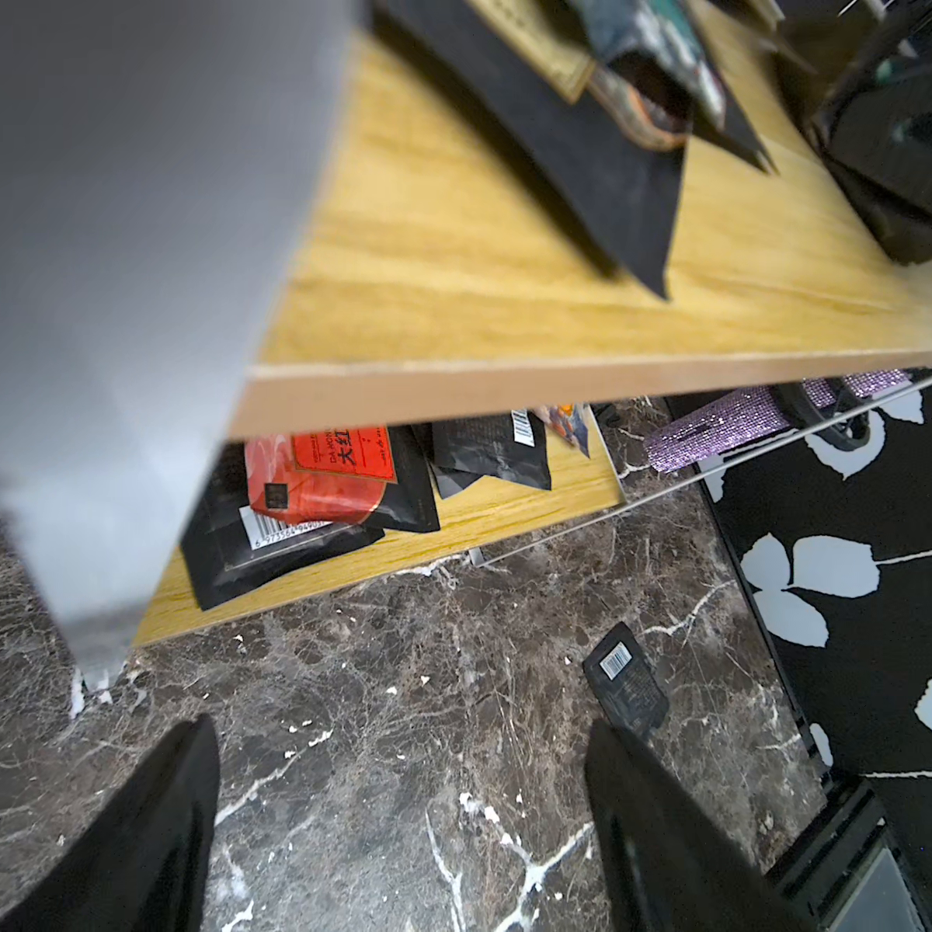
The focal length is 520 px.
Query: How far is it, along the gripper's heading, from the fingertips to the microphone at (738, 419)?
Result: 31.0 centimetres
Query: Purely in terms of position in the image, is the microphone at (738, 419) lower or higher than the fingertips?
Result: higher
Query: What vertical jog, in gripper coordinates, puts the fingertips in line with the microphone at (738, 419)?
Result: down by 7.3 centimetres
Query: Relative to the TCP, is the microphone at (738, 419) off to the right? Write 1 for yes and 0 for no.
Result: 1
